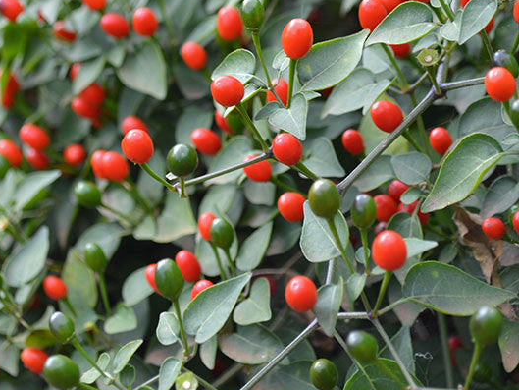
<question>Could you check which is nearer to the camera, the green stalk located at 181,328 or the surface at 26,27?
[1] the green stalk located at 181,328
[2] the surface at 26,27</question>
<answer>[1]</answer>
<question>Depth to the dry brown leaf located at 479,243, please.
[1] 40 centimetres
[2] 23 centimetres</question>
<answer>[2]</answer>
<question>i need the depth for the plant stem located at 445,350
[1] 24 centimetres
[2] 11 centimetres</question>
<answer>[1]</answer>
